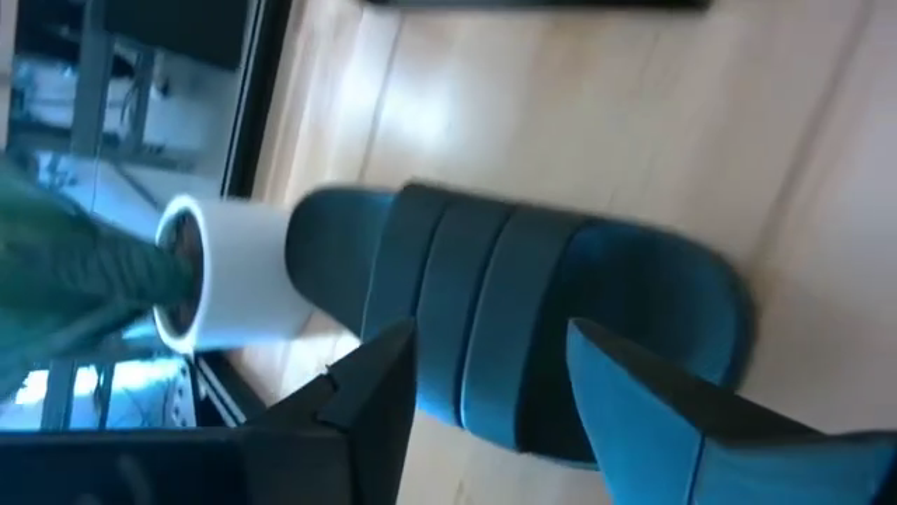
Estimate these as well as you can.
Q1. Along the gripper's forward direction, how far do the fingertips have left to the black slide at x=491, y=267? [m]
A1. 0.042

